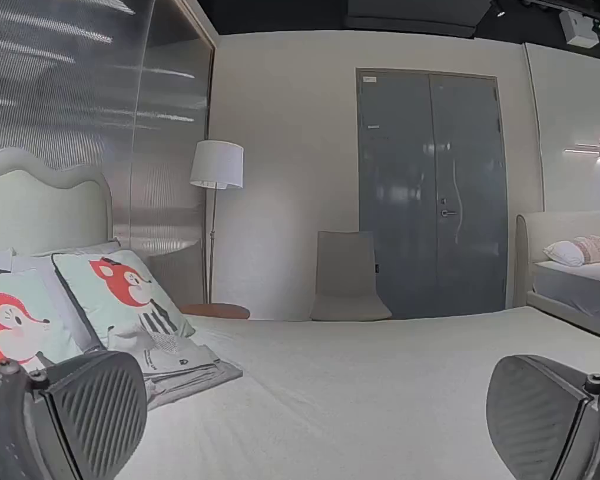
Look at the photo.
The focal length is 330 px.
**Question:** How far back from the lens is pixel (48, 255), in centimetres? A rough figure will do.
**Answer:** From the viewpoint of this photo, pixel (48, 255) is 90 centimetres away.

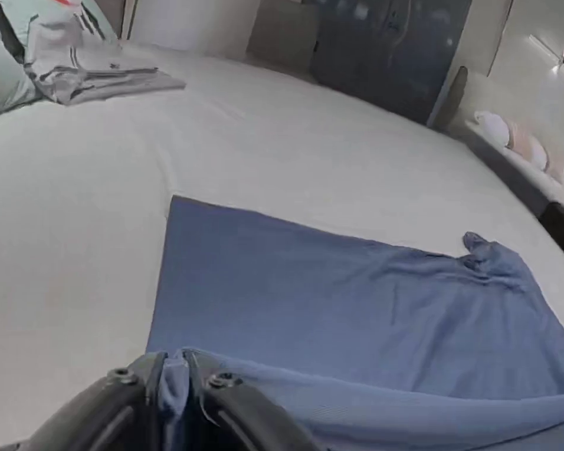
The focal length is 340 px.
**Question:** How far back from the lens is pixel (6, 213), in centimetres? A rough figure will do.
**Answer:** From the viewpoint of this photo, pixel (6, 213) is 25 centimetres away.

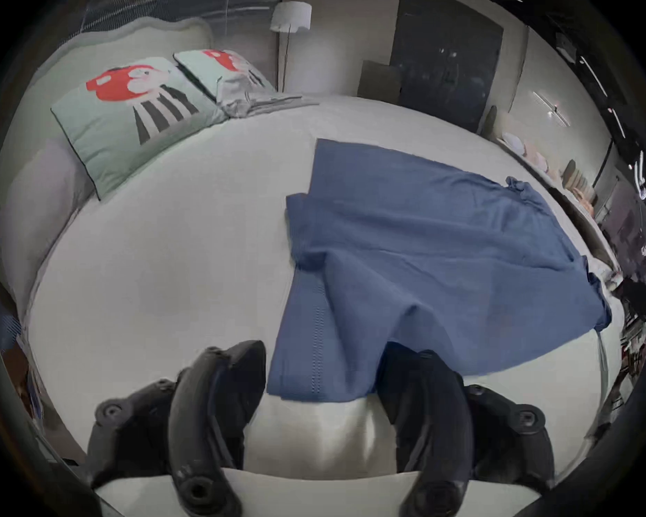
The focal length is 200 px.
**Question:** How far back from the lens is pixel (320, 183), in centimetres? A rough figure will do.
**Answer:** From the viewpoint of this photo, pixel (320, 183) is 22 centimetres away.

